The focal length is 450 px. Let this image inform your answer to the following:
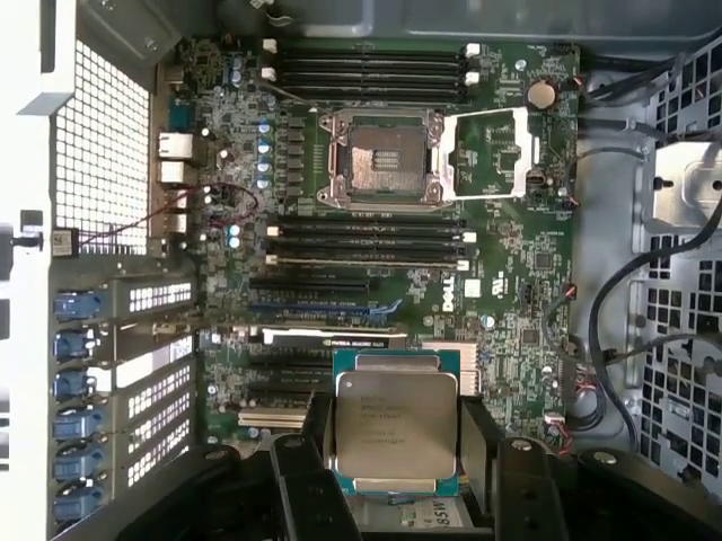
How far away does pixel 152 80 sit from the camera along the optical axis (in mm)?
306

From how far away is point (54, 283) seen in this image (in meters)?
0.198

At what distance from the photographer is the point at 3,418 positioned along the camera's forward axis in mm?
343

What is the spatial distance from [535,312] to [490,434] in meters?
0.237

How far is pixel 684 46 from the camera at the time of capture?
33.4cm

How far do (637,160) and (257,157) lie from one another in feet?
0.980

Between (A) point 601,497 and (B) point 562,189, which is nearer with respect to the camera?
(A) point 601,497

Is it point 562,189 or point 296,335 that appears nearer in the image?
point 296,335

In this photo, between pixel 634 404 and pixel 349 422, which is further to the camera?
pixel 634 404

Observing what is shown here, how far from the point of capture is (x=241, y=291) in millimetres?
343

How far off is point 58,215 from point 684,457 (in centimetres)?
40.8

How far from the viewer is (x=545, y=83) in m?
0.330

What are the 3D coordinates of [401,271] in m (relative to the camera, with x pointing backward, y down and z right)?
(-0.341, -0.004, 0.030)

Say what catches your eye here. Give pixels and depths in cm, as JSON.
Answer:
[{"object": "motherboard", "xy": [508, 282], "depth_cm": 34.0}, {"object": "cpu", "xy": [396, 419], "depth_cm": 15.8}]

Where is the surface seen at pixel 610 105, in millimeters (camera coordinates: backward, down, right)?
(-349, -135, 197)

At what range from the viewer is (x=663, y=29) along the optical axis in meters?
0.318

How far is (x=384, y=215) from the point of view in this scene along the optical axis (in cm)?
33.7

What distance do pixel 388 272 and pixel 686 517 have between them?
0.265 metres
